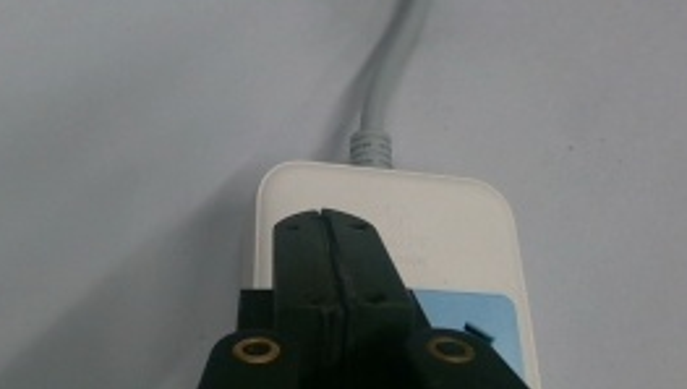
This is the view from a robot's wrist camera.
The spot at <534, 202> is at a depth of 20.0 cm.
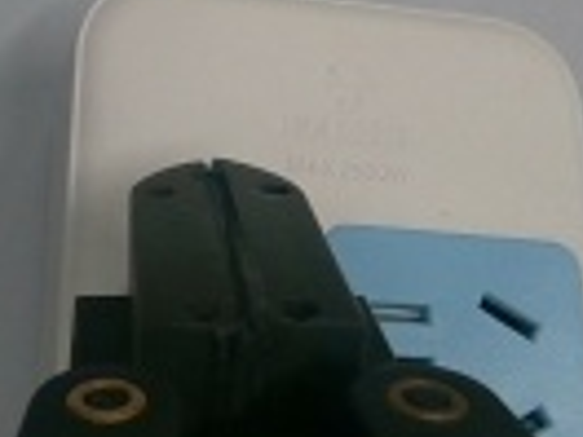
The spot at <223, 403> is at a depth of 7.8 cm.
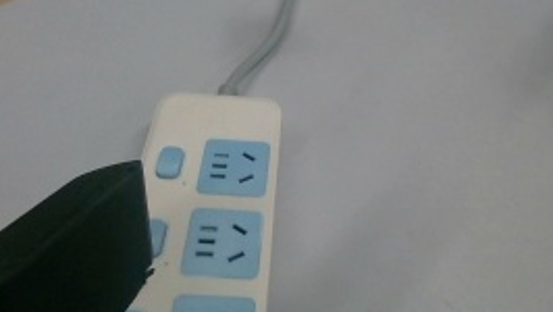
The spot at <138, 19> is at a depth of 34.6 cm.
